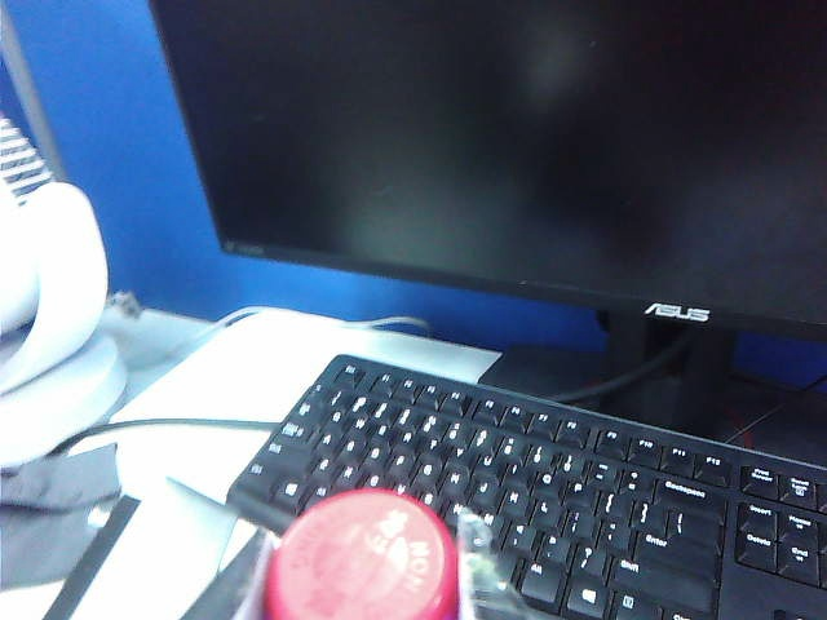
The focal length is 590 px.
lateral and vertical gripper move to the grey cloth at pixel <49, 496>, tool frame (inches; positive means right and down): (-9.1, +8.5)
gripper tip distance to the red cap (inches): 0.3
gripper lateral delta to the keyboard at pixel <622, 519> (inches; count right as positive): +4.5
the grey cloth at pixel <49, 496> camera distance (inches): 14.7
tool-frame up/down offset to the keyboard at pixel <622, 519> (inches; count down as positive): +7.3
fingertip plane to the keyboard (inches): 6.1
